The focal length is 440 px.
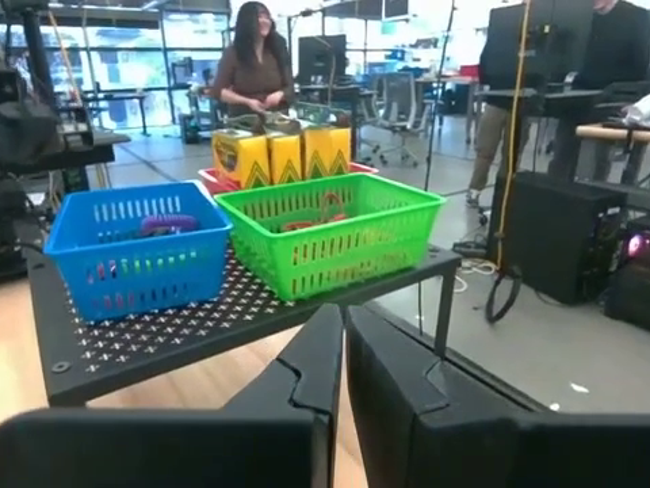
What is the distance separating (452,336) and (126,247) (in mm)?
1924

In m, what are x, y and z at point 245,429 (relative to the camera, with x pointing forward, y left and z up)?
(0.034, 0.006, -0.015)

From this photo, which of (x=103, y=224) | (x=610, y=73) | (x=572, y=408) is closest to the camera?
(x=103, y=224)

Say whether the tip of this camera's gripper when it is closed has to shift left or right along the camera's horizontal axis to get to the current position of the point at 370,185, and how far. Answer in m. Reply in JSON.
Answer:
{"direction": "right", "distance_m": 0.036}

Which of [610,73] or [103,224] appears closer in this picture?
[103,224]

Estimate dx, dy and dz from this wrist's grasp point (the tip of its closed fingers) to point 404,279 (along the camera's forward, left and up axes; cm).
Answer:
(23.9, -5.6, -0.9)

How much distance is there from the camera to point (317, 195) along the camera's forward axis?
399mm

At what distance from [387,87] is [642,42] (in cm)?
278.5

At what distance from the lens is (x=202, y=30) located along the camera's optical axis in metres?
4.843

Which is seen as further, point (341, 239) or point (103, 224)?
point (103, 224)

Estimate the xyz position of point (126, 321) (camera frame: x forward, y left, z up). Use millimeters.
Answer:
(282, 130, -51)

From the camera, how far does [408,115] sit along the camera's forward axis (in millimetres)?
5190

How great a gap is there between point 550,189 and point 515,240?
330 mm

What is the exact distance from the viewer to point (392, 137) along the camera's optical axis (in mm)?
5582

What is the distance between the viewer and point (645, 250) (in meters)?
2.088

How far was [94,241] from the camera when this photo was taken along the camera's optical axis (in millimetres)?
369

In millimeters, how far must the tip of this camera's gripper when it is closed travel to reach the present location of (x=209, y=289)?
212

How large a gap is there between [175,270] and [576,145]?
283.2cm

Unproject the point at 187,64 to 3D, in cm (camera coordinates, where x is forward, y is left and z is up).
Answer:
(488.5, 155.3, 202.3)

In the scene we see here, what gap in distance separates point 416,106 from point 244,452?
5433mm

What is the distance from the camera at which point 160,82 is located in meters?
4.832

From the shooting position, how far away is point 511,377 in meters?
1.730

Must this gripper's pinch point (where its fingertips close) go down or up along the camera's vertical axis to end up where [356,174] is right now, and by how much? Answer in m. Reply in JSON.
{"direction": "up", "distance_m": 0.085}

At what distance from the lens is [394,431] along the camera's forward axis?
2.78 inches

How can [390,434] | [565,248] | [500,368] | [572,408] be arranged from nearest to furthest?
[390,434], [572,408], [500,368], [565,248]

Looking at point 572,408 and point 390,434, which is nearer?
point 390,434

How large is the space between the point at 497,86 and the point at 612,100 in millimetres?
627
